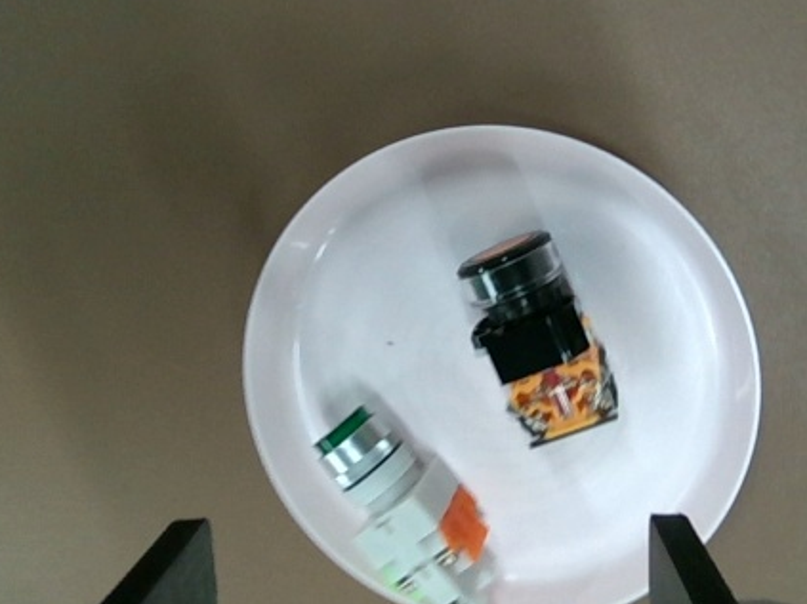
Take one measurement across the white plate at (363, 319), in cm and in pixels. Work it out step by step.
Real size ≈ 18.3 cm
Opposite edges: (245, 377), (758, 377)
Apparent size = 758 - 245 = 513 px
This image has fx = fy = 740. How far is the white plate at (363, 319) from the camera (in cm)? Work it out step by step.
Distance from the camera = focal length * real size / apparent size = 740 * 18.3 / 513 = 26.4 cm
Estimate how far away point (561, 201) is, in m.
0.259
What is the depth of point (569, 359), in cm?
24.2
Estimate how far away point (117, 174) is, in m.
0.293
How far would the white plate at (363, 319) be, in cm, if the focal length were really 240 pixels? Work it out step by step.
Distance from the camera = focal length * real size / apparent size = 240 * 18.3 / 513 = 8.6 cm
